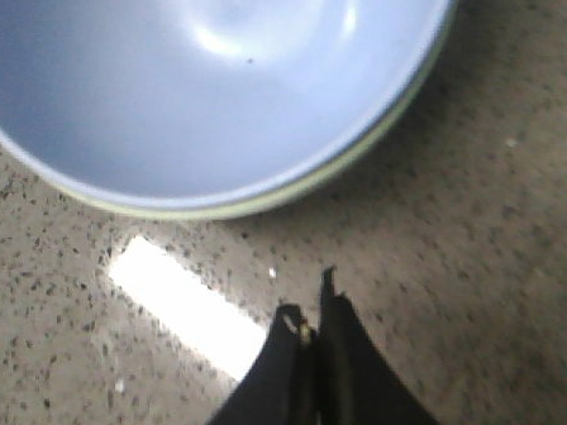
[request] depth from camera for the point at (451,75)
I need it in centimetres. Round it. Spell it out.
[reply] Nineteen centimetres
[request] What's the distance from my viewpoint to the point at (119,206)? I need it in centimetres. Round it. Spell it out.
[reply] Fifteen centimetres
[request] Distance of the point at (119,206) relative to the point at (396,185)? I need it in centimetres. Round it. Spell it out.
[reply] Eight centimetres
[request] I'd like to know the distance between the point at (451,75) and the point at (439,394). I need it in centimetres. Round it. Spell it out.
[reply] Ten centimetres
[request] How far would I have to move to get from the point at (491,278) to the point at (380,200) in a straight line? I need it in centimetres. Round it. Spell it out.
[reply] Four centimetres
